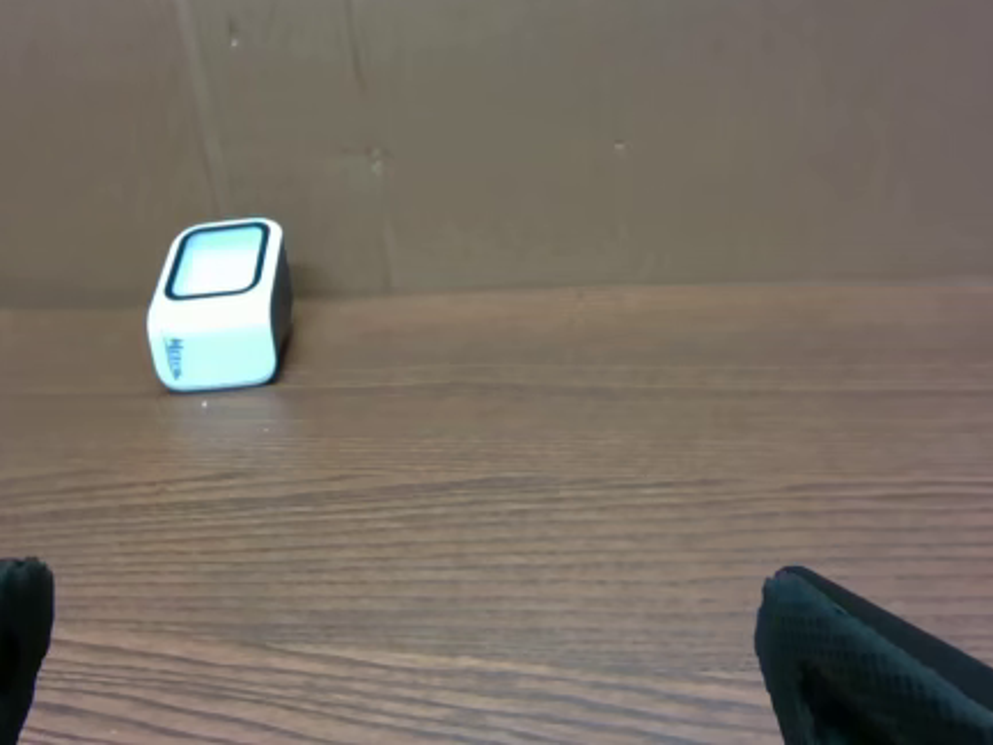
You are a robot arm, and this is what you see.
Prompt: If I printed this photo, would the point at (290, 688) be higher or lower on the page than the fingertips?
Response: lower

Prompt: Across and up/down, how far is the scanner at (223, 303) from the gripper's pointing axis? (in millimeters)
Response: 130 mm to the left; 127 mm down

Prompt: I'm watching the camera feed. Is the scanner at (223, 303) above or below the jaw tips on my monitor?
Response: above

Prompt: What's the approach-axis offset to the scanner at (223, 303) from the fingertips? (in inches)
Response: 16.0 in

